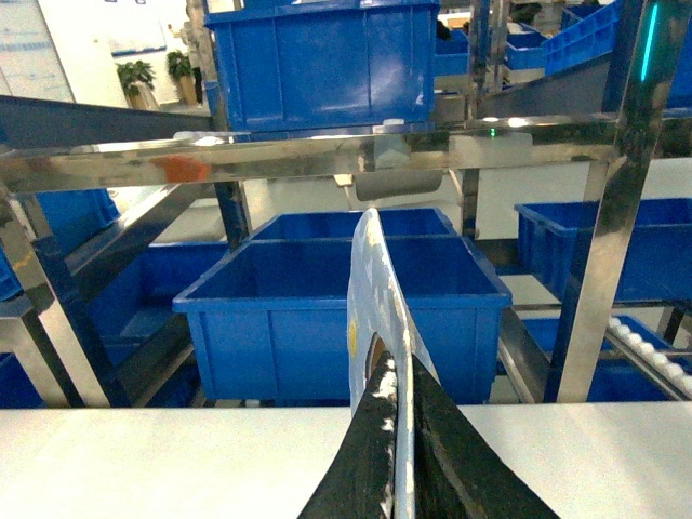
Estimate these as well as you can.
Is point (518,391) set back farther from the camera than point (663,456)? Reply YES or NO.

YES

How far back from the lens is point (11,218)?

470mm

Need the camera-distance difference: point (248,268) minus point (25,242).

407mm

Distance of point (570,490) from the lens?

451mm

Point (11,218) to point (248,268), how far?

451mm

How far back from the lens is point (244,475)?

497mm

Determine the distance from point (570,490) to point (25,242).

649mm

